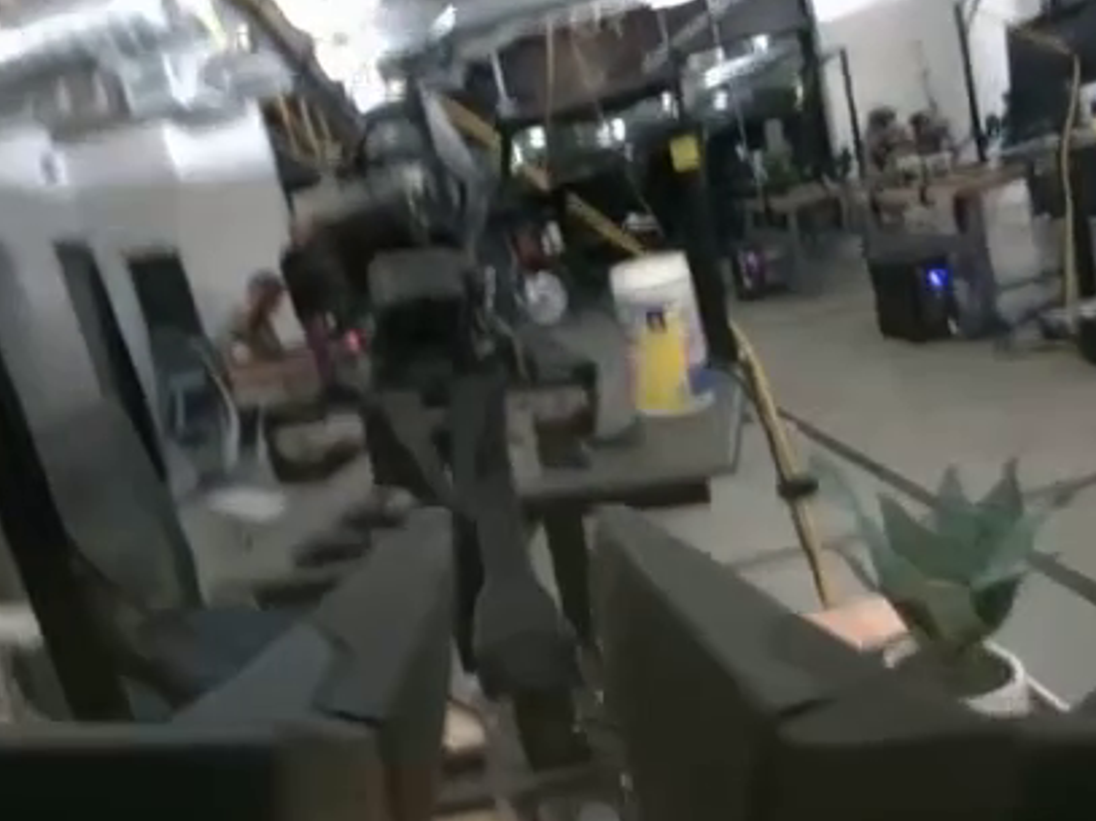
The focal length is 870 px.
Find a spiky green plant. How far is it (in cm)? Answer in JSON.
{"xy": [951, 553], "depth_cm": 59.3}
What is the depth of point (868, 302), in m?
5.642
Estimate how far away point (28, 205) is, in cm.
467.2
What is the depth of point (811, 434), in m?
3.789
